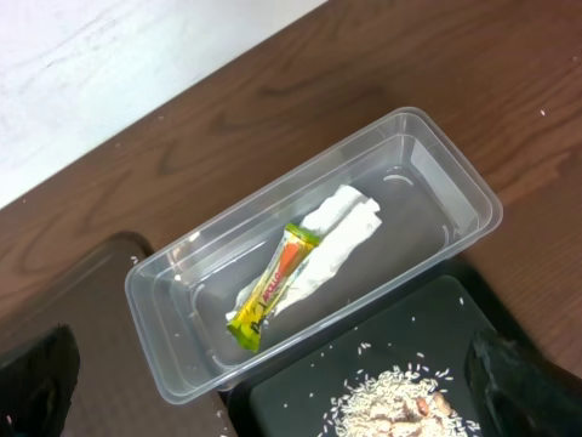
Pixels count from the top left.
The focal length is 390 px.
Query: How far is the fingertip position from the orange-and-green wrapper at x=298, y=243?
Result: 13.0 inches in a straight line.
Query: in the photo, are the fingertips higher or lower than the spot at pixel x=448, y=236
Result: The fingertips are lower in the photo.
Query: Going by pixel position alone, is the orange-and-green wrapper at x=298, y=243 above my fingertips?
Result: Yes.
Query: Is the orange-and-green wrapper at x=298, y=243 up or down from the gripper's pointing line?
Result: It's down in the gripper's frame.
